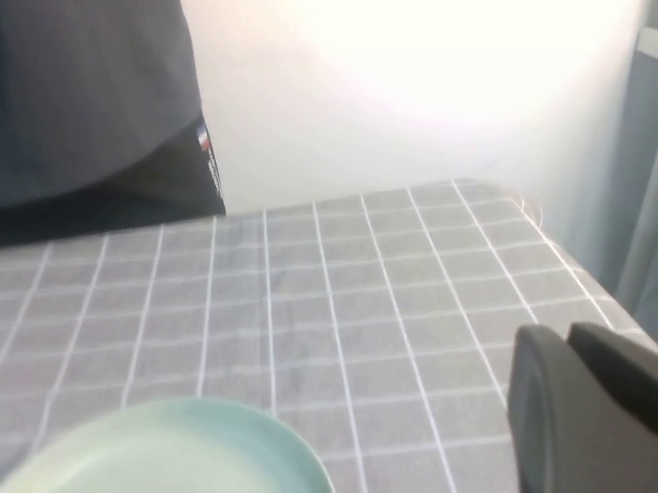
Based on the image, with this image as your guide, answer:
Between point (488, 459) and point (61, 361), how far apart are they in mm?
324

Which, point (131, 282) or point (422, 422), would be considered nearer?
point (422, 422)

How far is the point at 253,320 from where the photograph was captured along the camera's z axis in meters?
0.517

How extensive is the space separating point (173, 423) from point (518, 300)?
0.987 ft

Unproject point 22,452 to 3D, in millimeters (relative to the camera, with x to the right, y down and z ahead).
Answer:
(-199, 126, 410)

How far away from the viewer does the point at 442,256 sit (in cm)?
59.5

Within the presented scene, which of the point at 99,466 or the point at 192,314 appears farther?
the point at 192,314

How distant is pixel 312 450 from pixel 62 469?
15.2 cm

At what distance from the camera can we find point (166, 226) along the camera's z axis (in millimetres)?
654

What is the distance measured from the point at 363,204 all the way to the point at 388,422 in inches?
12.43

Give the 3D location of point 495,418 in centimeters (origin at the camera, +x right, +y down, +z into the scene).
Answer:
(11.3, 10.7, 42.2)

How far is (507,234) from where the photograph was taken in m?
0.627

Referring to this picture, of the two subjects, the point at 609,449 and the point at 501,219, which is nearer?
the point at 609,449

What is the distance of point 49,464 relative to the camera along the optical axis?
1.240 feet

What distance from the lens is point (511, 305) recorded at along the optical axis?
0.529m

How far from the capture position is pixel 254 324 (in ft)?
1.683

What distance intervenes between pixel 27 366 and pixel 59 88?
0.250m

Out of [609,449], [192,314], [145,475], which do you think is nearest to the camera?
[609,449]

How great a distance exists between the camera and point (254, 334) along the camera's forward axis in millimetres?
503

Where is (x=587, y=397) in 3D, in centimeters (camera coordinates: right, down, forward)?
(3.7, 2.0, 8.9)

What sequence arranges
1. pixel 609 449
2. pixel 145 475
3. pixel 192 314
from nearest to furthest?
pixel 609 449 → pixel 145 475 → pixel 192 314

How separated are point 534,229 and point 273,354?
312 mm

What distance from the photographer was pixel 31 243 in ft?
2.107
